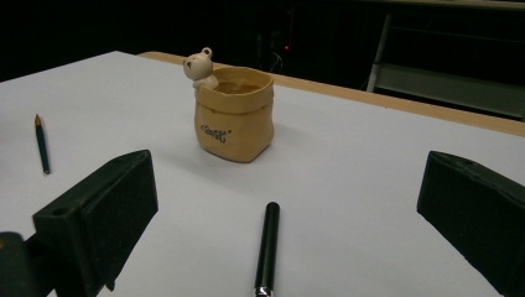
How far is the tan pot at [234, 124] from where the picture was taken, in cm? ~25.0 centimetres
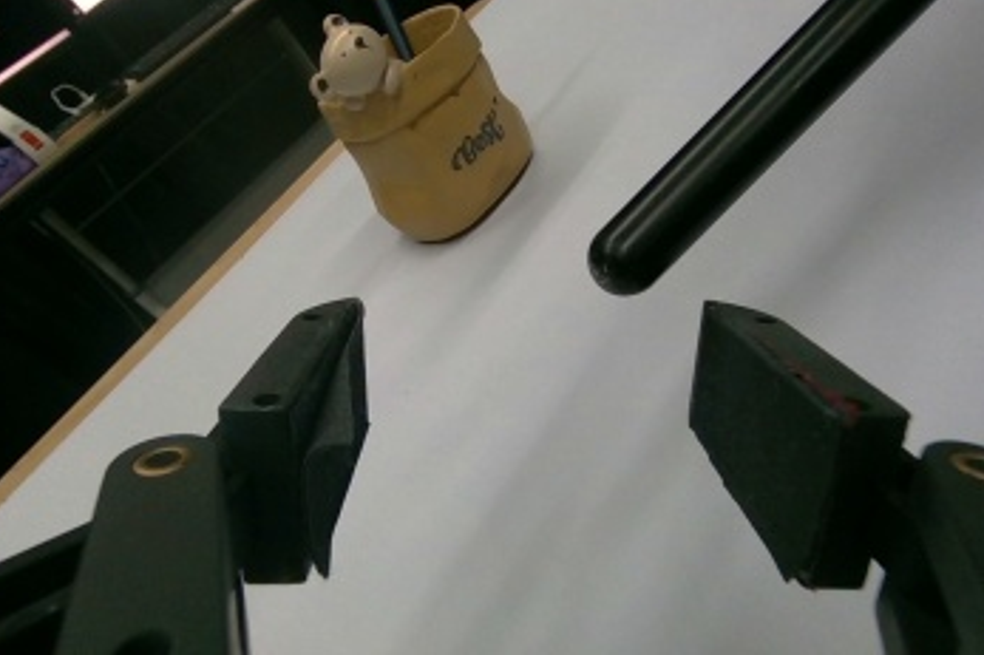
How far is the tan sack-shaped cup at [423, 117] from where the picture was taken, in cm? ~25.8 centimetres
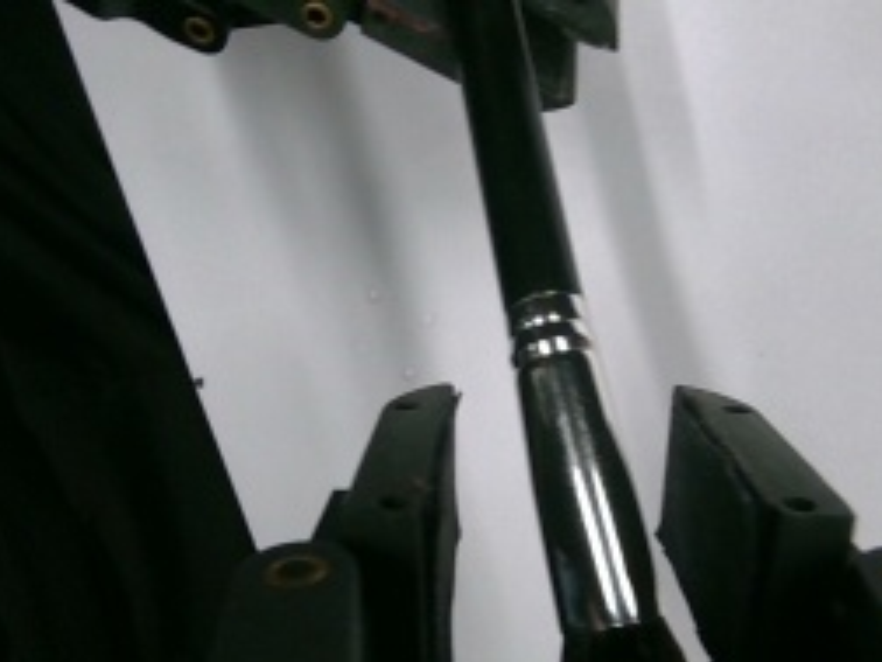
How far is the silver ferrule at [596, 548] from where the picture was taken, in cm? ~8.5 centimetres
